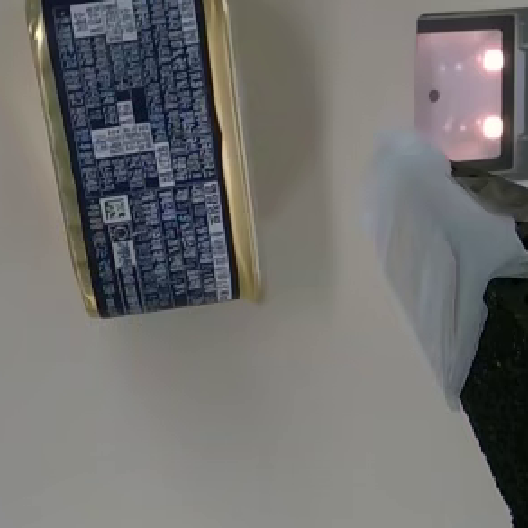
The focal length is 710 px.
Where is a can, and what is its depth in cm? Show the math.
Position in the image: (130, 44)
Edges: (52, 145), (241, 121)
Size in pixels = sqrt((241 - 52)^2 + (145 - 121)^2) = 191 px
Real size: about 4.8 cm
Depth = focal length * real size / size in pixels = 710 * 4.8 / 191 = 17.8 cm
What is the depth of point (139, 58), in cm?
17.5
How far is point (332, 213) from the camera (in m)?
0.25
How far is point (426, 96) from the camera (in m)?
0.24
